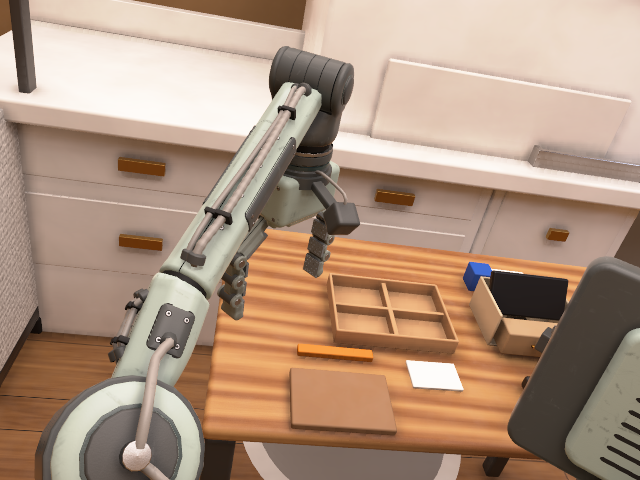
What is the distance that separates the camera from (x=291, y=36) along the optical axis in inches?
88.82

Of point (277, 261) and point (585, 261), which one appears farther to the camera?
point (585, 261)

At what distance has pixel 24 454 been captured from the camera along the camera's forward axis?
1.641 metres

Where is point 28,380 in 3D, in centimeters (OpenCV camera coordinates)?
(-98.5, 47.5, 186.4)

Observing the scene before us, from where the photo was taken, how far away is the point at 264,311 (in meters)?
1.076

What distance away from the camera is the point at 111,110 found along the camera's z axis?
5.122 ft

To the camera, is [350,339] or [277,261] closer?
[350,339]

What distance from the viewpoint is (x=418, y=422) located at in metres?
0.912

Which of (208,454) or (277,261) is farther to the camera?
(277,261)

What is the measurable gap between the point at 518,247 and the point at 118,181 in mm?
1382

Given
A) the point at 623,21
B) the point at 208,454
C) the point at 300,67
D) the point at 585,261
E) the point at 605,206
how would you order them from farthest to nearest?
1. the point at 585,261
2. the point at 605,206
3. the point at 623,21
4. the point at 208,454
5. the point at 300,67

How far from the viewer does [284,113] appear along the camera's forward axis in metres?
0.440

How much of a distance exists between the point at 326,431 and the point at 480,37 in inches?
49.56

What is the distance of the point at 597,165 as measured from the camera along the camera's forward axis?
5.933 feet

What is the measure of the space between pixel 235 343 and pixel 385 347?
28.3 centimetres

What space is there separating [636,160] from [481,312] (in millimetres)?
1117

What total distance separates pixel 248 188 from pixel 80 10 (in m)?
2.133

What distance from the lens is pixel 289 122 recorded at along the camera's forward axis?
447mm

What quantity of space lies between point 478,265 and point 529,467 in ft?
3.491

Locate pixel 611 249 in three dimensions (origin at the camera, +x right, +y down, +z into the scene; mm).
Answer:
(1064, 35, 2013)

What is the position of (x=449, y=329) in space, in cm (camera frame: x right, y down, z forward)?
(25.6, 17.7, 109.1)

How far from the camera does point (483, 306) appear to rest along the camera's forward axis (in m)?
1.147

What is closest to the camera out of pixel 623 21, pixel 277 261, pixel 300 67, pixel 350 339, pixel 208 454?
pixel 300 67
